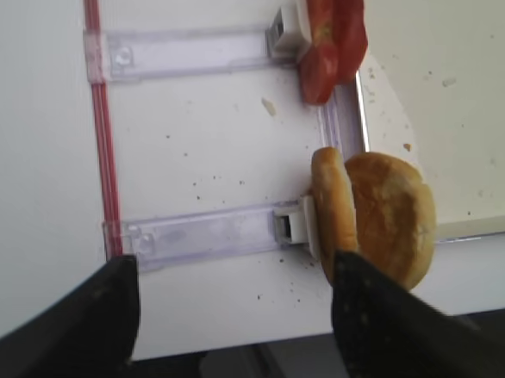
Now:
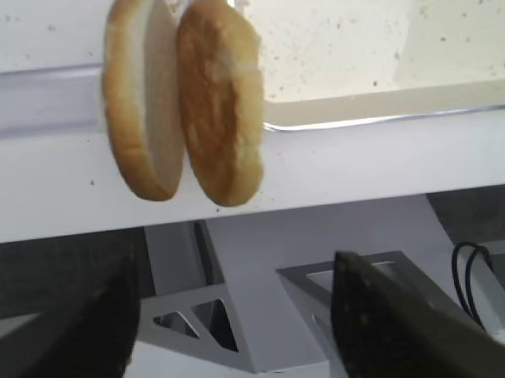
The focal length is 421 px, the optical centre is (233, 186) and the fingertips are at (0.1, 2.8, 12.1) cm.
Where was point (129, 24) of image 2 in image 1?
[336, 163]
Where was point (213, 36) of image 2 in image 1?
[383, 169]
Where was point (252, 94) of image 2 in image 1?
[425, 196]
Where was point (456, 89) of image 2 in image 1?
out of view
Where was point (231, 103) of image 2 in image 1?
[407, 206]
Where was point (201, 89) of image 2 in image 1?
[367, 207]
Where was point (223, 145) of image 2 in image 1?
[398, 240]
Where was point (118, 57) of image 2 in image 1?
[336, 179]
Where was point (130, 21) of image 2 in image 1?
[335, 161]
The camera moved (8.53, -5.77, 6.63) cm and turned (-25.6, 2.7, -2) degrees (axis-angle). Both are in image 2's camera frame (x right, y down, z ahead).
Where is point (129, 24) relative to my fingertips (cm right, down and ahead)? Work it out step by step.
Match in image 1: (336, 163)
Lens distortion: small
With the camera's turn undone = (336, 163) rotated by (25.6, -2.7, 2) degrees = (332, -39)
Parallax in x = 332 - 129 = 203 px
Pixels from centre = 332 - 233 = 99 px
Depth = (focal length * move right - pixels from centre * move ahead) / parallax = (421 * 8.53 - 99 * 6.63) / 203 = (3591.13 - 656.37) / 203 = 2934.76 / 203 = 14.5 cm
Right of the camera = (x - centre x) * depth / focal length = (129 - 233) * 14.5 / 421 = -3.6 cm
Down from the camera = (y - centre y) * depth / focal length = (24 - 186) * 14.5 / 421 = -5.6 cm
From the fingertips = (right, down, depth) - fingertips = (-3.6, -5.6, 14.5) - (0.1, 2.8, 12.1) = (-3.7, -8.4, 2.4) cm
Between the fingers? no
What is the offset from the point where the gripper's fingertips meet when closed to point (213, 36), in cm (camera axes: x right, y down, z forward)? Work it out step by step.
Match in image 1: (383, 169)
Lens distortion: small
With the camera's turn undone = (383, 169) rotated by (25.6, -2.7, 2) degrees = (382, -29)
Parallax in x = 382 - 213 = 169 px
Pixels from centre = 382 - 233 = 149 px
Depth = (focal length * move right - pixels from centre * move ahead) / parallax = (421 * 8.53 - 149 * 6.63) / 169 = (3591.13 - 987.87) / 169 = 2603.26 / 169 = 15.4 cm
Right of the camera = (x - centre x) * depth / focal length = (213 - 233) * 15.4 / 421 = -0.7 cm
Down from the camera = (y - centre y) * depth / focal length = (36 - 186) * 15.4 / 421 = -5.5 cm
From the fingertips = (right, down, depth) - fingertips = (-0.7, -5.5, 15.4) - (0.1, 2.8, 12.1) = (-0.8, -8.3, 3.3) cm
Between the fingers? no
